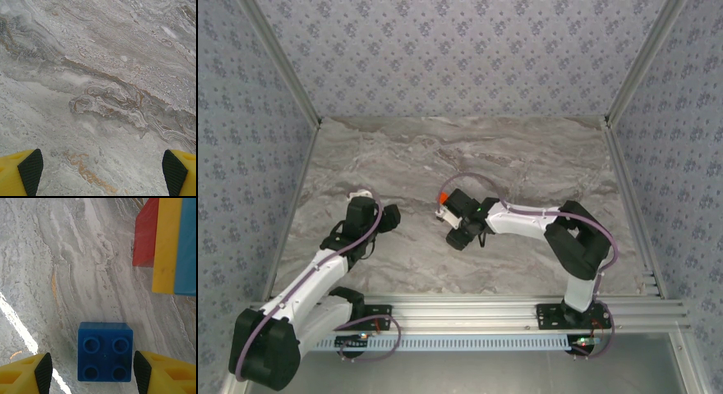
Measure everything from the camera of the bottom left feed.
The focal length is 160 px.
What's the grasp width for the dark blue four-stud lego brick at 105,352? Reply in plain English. The estimated width of the dark blue four-stud lego brick at 105,352 is 31mm.
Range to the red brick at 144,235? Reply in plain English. Relative to the camera, the red brick at 144,235 sits at a depth of 86mm.
